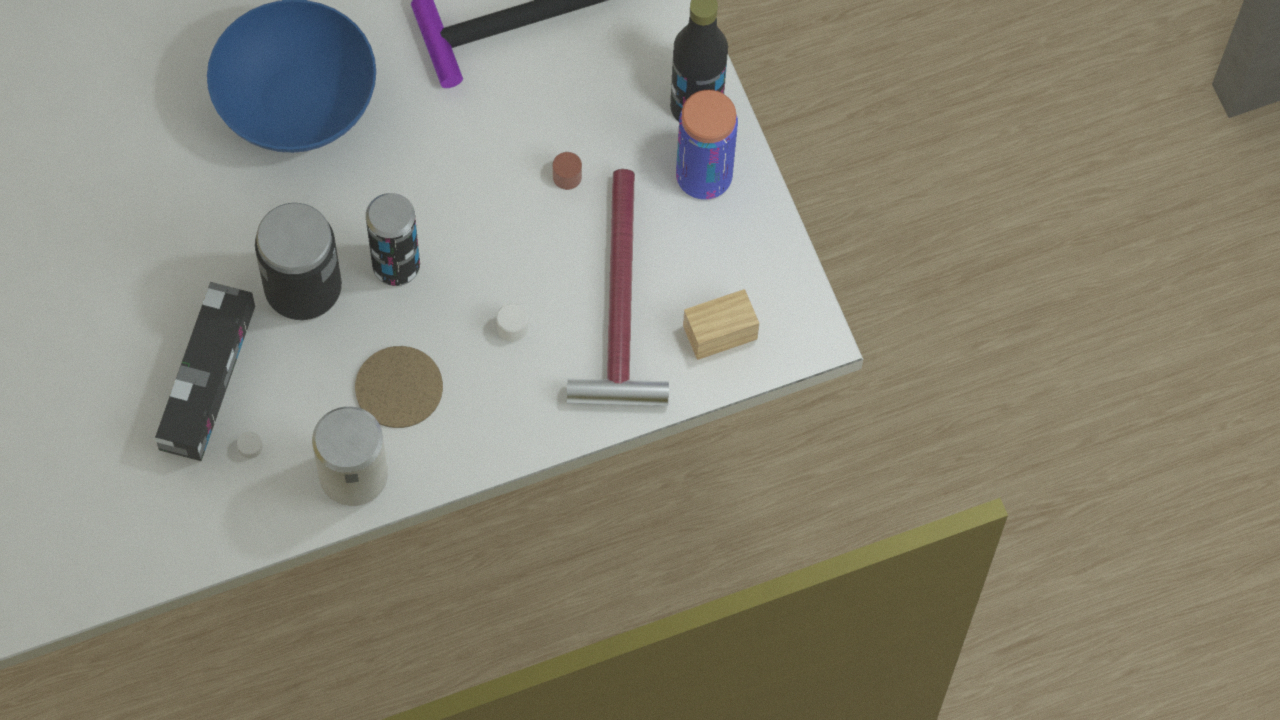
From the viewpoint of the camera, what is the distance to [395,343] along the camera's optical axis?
3.594 metres

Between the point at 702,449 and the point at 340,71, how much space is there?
3.326 feet

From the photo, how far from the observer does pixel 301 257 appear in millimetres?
3486

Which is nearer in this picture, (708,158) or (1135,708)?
(708,158)

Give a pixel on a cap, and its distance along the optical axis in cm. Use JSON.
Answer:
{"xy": [249, 445], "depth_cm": 353.0}

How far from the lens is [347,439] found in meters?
3.431

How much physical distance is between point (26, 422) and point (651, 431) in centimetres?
67.5

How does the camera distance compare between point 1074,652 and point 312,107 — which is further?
point 1074,652

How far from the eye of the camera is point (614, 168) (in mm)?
3682

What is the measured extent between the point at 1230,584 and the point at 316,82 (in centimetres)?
151.2

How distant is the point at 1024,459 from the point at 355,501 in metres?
1.314

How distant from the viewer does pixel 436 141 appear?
3.691 metres

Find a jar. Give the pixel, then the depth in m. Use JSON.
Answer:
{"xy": [706, 144], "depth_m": 3.544}

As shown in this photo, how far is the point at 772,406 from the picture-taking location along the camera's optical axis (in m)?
4.542

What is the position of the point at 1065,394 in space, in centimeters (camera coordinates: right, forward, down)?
(59.0, 455.7, 4.8)

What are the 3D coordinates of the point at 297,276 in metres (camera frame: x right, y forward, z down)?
(-0.364, 3.496, -0.089)

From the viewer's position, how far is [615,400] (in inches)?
139.82

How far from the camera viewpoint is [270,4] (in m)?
3.687

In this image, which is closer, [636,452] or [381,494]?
[381,494]
